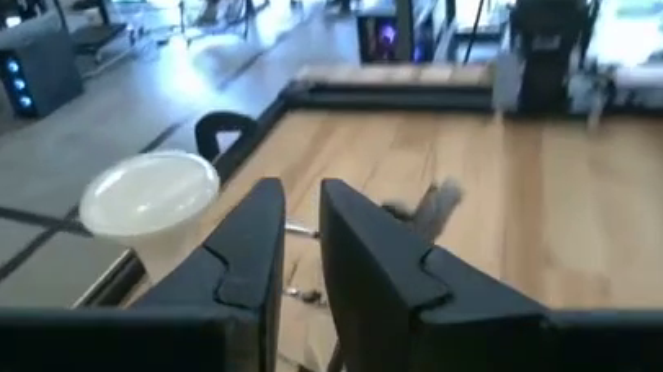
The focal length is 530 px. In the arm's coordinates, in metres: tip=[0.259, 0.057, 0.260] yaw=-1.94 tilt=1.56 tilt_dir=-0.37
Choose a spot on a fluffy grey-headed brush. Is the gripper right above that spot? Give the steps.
Fluffy grey-headed brush: at (427, 219)
Going straight down, the gripper lands: below the picture
Error right in the picture ≈ 0.075 m
Error up in the picture ≈ 0.218 m
Picture right, in the arm's axes = (cos(yaw), sin(yaw)) = (cos(-1.94), sin(-1.94)) = (-0.361, -0.933)
Picture up, in the arm's axes = (-sin(yaw), cos(yaw)) = (0.933, -0.361)
Move = error right × picture right + error up × picture up = 0.075 × (-0.361, -0.933) + 0.218 × (0.933, -0.361) = (0.176, -0.149) m
New position = tip + move = (0.259, 0.057) + (0.176, -0.149) = (0.435, -0.092) m
Distance to move = √(0.176² + (-0.149)²) = 0.231 m
Lined up (within 0.02 m)? 0.231 ≥ 0.02, so no
